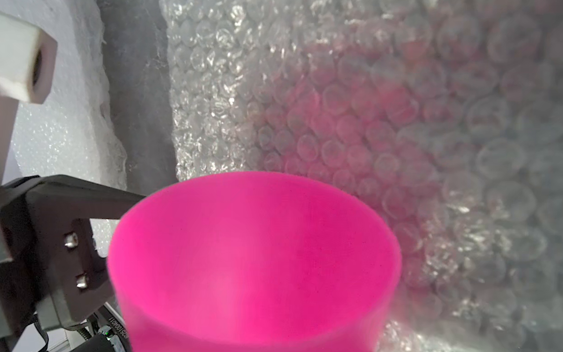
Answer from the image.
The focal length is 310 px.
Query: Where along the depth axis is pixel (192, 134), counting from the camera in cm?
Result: 16.6 cm.
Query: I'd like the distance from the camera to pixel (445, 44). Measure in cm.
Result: 9.6 cm.
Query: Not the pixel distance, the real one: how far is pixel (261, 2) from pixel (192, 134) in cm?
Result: 7.1 cm.
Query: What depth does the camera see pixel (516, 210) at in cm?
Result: 9.5 cm.
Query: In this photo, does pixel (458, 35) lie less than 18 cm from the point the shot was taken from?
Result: Yes.
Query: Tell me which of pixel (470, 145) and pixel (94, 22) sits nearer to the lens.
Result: Pixel (470, 145).
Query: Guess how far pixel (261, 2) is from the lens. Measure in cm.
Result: 12.3 cm.
